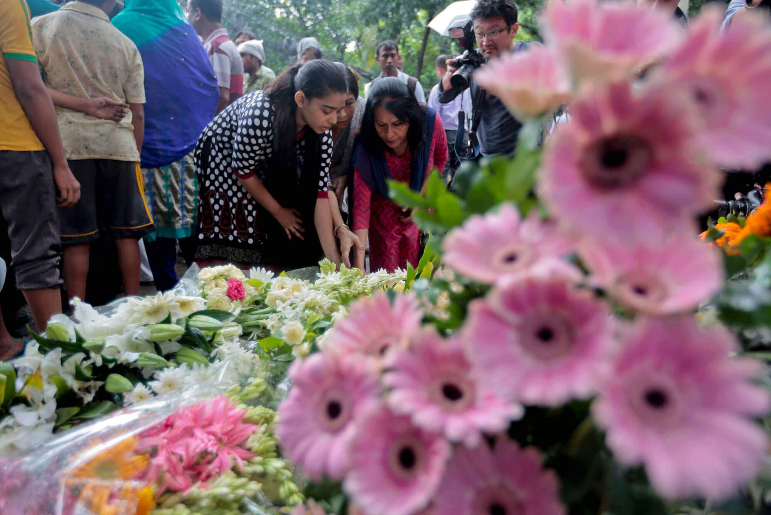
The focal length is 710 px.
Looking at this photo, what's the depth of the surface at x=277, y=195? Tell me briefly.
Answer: About 290 centimeters from the camera.
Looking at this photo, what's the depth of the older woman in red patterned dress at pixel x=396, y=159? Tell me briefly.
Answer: About 304 centimeters from the camera.
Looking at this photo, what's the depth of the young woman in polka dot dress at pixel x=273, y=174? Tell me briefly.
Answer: About 285 centimeters from the camera.
